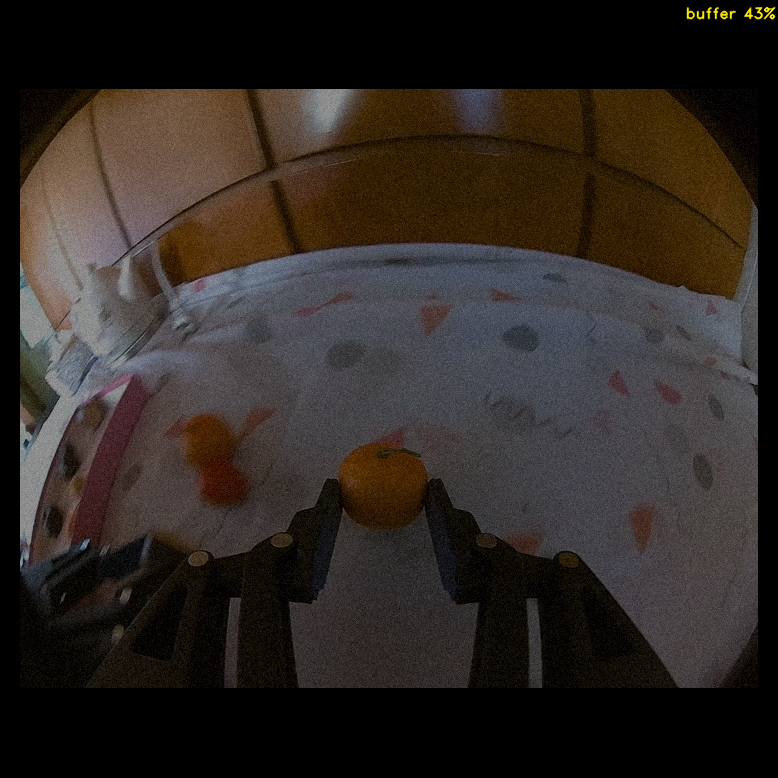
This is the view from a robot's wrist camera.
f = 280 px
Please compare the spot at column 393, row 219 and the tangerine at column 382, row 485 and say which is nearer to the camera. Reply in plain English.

It's the tangerine at column 382, row 485.

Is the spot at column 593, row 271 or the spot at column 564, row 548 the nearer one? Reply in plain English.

The spot at column 564, row 548 is closer.

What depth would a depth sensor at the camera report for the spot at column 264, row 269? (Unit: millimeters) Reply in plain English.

Depth: 331 millimetres.

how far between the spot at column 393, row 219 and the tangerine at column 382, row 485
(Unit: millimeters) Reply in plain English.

Roughly 317 millimetres.

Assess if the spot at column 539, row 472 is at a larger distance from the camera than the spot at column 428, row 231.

no

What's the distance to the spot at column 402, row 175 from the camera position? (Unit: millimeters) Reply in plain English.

It's about 242 millimetres away.

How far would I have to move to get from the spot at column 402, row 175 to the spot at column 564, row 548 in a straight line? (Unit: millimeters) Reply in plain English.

Roughly 370 millimetres.

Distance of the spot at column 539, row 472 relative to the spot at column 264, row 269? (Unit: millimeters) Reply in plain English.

My estimate is 388 millimetres.

